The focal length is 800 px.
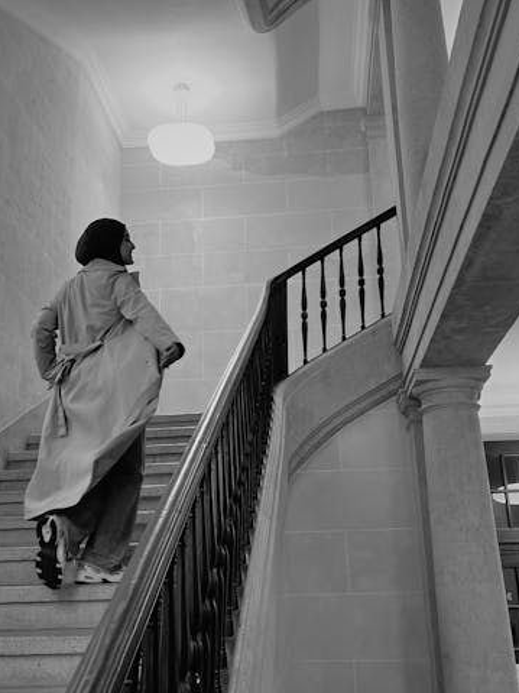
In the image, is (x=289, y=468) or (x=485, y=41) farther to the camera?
(x=289, y=468)

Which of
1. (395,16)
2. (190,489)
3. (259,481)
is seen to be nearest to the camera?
(190,489)

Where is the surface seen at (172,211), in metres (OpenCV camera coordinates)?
(-0.93, -1.44, 8.52)

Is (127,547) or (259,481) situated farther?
(259,481)

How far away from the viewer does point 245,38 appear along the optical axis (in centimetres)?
718

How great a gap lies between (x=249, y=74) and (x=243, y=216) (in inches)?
56.5

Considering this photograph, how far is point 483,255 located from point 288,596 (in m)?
2.91

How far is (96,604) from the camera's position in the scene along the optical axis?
3.02 metres

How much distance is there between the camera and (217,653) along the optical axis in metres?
2.44

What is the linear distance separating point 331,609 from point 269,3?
184 inches

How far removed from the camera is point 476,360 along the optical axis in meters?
4.74

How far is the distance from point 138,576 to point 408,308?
3655 millimetres

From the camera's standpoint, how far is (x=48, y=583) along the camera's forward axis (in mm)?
3029

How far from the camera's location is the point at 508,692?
4.36m

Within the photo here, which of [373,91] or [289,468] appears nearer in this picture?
[289,468]

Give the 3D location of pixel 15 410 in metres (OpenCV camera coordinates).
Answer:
(-1.74, 0.45, 5.59)

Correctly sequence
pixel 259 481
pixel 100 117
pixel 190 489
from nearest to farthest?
pixel 190 489 < pixel 259 481 < pixel 100 117

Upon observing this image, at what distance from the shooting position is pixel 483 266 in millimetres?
3456

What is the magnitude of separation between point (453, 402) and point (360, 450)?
1.00 m

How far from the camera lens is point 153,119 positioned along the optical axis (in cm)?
853

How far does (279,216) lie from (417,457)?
386 cm

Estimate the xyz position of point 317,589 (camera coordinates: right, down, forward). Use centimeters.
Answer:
(39, 163, 532)

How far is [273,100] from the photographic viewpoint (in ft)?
27.2
